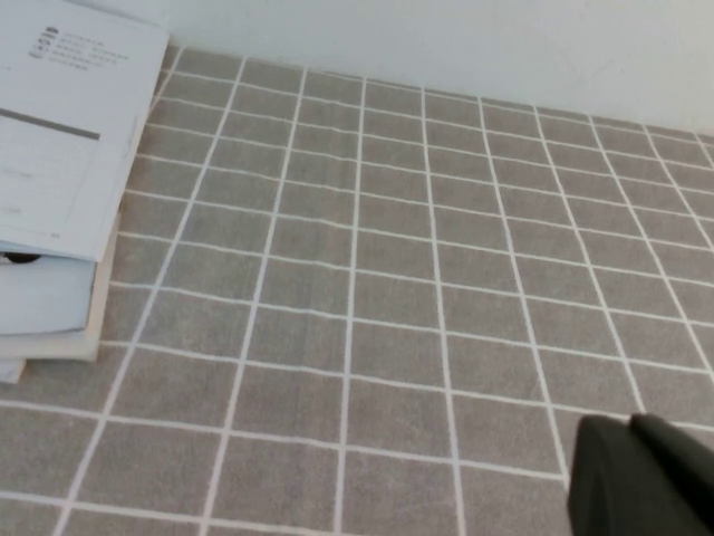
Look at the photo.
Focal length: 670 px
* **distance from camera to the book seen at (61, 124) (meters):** 0.390
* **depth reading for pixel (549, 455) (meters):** 0.299
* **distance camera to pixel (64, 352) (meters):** 0.284
